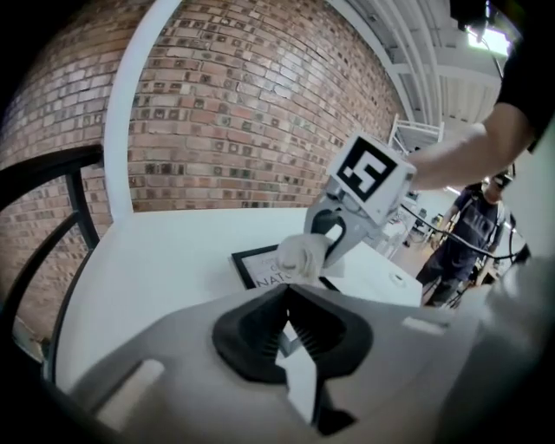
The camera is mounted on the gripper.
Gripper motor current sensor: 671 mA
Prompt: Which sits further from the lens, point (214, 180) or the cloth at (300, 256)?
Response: point (214, 180)

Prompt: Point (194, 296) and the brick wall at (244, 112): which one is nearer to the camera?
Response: point (194, 296)

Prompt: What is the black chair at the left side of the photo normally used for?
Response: Sitting on

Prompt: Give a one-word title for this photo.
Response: Workspace

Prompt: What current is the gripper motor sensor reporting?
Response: The gripper motor current sensor reads 671 mA.

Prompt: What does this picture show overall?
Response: A fisheye view from a gripper shows another gripper with a black-and-white marker holding something whitish over a dark-framed item on a white table, with people nearby.

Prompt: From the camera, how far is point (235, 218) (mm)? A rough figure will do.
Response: 393 millimetres

